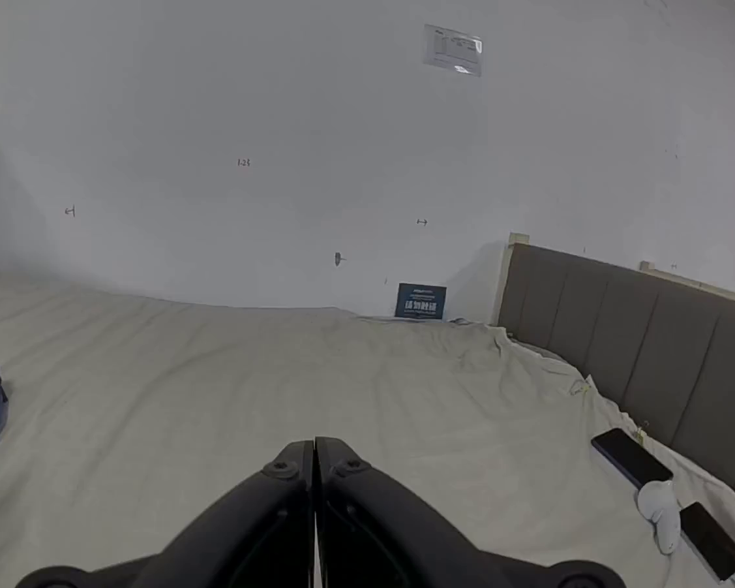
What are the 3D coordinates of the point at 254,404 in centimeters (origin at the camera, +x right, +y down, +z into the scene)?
(-18.5, 18.5, 58.0)

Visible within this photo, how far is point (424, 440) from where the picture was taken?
558mm

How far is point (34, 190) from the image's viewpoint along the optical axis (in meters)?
0.95

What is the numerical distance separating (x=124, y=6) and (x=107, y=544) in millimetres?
1548

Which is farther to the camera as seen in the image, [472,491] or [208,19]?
[208,19]

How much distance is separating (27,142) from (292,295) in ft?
3.91

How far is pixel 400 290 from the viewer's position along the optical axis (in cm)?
127.3

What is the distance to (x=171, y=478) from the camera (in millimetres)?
373

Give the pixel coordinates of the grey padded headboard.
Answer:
(678, 365)

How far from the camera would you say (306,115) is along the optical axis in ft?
3.57

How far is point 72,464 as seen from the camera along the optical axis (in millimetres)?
327

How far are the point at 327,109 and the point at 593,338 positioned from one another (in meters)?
1.01

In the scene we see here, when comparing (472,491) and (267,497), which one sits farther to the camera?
(472,491)

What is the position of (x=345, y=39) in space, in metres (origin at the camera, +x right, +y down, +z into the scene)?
(-0.049, -0.845, 1.046)

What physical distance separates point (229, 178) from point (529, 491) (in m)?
1.13

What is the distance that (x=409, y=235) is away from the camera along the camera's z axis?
1.24 meters

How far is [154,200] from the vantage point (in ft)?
3.47

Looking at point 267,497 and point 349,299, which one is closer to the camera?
point 267,497
